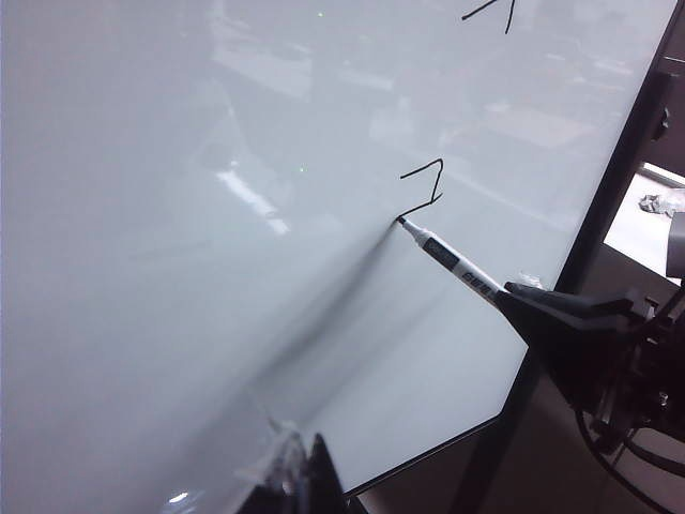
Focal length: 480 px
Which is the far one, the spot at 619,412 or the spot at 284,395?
spot at 284,395
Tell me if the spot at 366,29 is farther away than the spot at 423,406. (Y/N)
N
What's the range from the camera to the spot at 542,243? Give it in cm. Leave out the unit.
53.8
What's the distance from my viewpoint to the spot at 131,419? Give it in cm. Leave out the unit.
32.2
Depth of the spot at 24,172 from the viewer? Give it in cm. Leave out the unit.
21.8
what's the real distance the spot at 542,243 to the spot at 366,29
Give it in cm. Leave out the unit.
34.2
